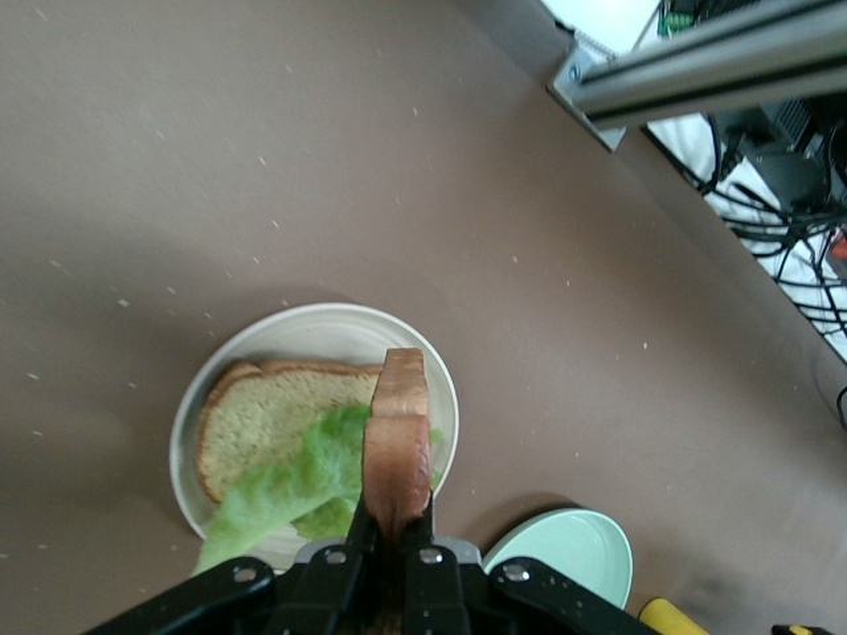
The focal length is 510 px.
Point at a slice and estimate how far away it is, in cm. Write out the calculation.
Location: (260, 406)
Edges: (241, 362), (301, 440)
Size in the image = sqrt((301 - 241)^2 + (440 - 362)^2) = 98 px
True size: about 6.8 cm
Distance = focal length * true size / size in the image = 510 * 6.8 / 98 = 35.4 cm
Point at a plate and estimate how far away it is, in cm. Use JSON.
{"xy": [580, 543], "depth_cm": 51.4}
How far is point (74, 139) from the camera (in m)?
0.285
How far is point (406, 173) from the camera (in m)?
0.370
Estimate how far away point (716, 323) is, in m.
0.546
